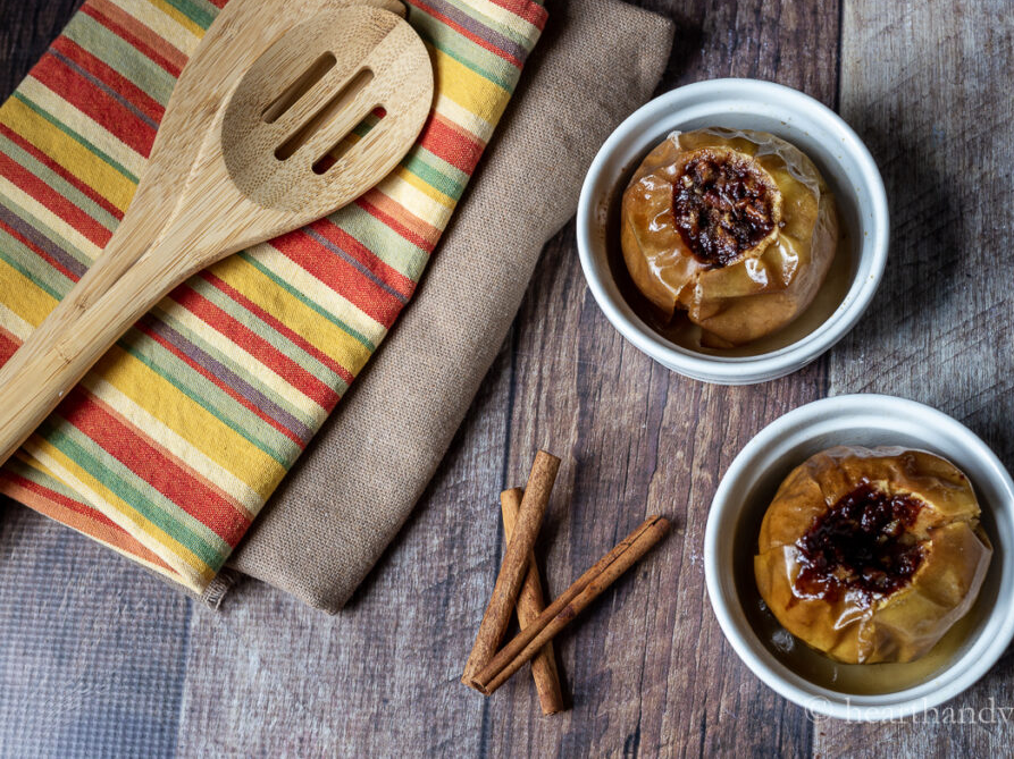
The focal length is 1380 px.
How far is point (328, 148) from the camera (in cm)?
46.5
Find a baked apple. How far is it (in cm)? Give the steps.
Position in the image: (871, 554)
Opposite edges: (757, 583), (978, 521)
Size in the image = √((978 - 757)² + (583 - 521)²) = 230 px
Actual size ≈ 6.6 cm
Distance = focal length · actual size / size in the image = 1380 · 6.6 / 230 = 39.6 cm
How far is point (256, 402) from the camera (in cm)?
46.6
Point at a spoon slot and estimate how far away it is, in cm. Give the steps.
Position in the image: (324, 115)
Opposite edges: (277, 159), (371, 72)
Size in the image = √((371 - 277)² + (159 - 72)²) = 128 px
Actual size ≈ 4.3 cm
Distance = focal length · actual size / size in the image = 1380 · 4.3 / 128 = 46.4 cm
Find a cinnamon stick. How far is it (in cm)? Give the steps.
Position in the image: (514, 564)
Opposite edges: (470, 684), (551, 455)
Size in the image = √((551 - 470)² + (684 - 455)²) = 243 px
Actual size ≈ 8.2 cm
Distance = focal length · actual size / size in the image = 1380 · 8.2 / 243 = 46.6 cm
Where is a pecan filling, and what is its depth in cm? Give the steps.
Position in the image: (861, 547)
Opposite edges: (795, 587), (920, 508)
Size in the image = √((920 - 795)² + (587 - 508)²) = 148 px
Actual size ≈ 4.2 cm
Distance = focal length · actual size / size in the image = 1380 · 4.2 / 148 = 39.2 cm
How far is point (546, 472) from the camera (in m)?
0.467
